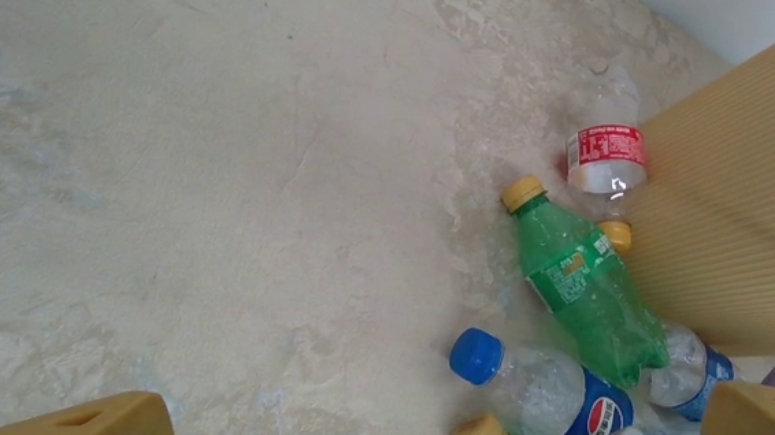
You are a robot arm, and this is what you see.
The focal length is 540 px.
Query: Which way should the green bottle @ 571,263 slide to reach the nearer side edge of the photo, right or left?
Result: right
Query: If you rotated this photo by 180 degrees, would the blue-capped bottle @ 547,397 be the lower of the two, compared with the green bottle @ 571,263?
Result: no
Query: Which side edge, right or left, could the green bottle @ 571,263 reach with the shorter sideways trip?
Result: right
